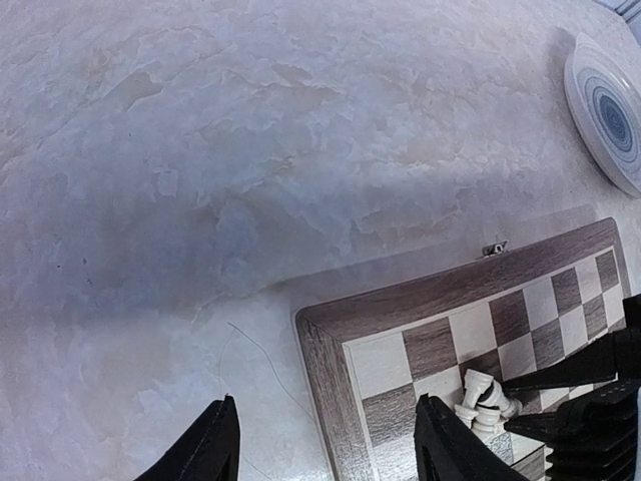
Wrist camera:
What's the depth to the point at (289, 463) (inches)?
7.2

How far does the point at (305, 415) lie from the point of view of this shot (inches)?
7.5

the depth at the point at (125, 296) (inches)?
7.3

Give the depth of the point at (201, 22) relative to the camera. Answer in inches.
8.9

